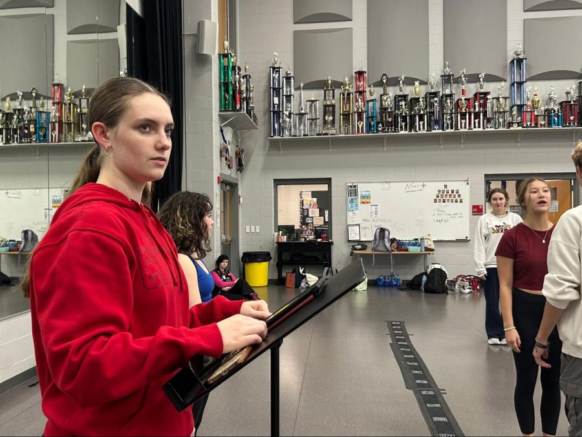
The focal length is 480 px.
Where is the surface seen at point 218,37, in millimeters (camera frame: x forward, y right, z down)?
(7224, -1107, -2734)

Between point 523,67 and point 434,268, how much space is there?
3963 mm

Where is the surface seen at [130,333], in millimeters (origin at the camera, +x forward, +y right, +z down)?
(845, -288, 207)

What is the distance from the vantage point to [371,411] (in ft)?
10.2

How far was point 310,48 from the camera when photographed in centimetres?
934

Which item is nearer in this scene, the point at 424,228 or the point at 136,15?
the point at 136,15

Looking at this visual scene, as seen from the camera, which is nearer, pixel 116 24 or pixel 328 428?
pixel 328 428

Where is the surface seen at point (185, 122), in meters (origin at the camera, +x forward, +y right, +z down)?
(6.91, -1.54, -1.39)

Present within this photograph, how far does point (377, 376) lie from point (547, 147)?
712 cm

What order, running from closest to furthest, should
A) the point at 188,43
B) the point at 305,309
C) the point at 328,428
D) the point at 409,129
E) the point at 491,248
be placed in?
the point at 305,309, the point at 328,428, the point at 491,248, the point at 188,43, the point at 409,129

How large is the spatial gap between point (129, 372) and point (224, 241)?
7588 mm

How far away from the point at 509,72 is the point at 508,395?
731cm

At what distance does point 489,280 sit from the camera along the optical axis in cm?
492

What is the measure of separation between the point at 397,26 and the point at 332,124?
2.21 metres

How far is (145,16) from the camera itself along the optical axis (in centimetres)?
568

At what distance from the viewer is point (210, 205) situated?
2.67 metres

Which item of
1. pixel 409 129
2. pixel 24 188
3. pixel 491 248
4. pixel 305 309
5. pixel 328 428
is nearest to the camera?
pixel 305 309

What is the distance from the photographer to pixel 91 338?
783mm

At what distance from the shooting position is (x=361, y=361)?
4.23 meters

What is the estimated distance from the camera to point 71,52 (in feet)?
14.6

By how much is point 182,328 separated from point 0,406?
3031mm

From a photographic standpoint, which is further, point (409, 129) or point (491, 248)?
point (409, 129)

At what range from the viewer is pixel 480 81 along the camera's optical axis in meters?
9.02
